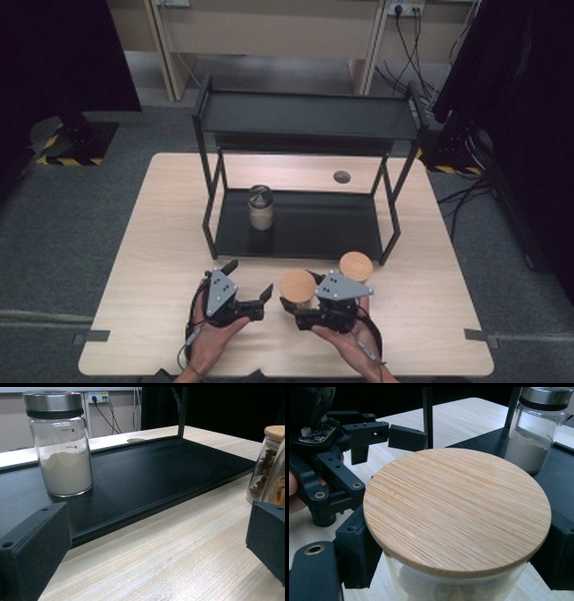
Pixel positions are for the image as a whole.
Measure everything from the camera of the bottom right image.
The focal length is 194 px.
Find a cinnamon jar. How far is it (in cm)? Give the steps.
Pixel: (457, 521)
Opposite edges: (367, 524), (550, 524)
Apparent span = 550 - 367 = 183 px
Physical span ≈ 5.5 cm
Distance = focal length * physical span / apparent span = 194 * 5.5 / 183 = 5.8 cm
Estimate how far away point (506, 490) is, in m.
0.07
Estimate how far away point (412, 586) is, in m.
0.06
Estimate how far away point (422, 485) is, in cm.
7.0
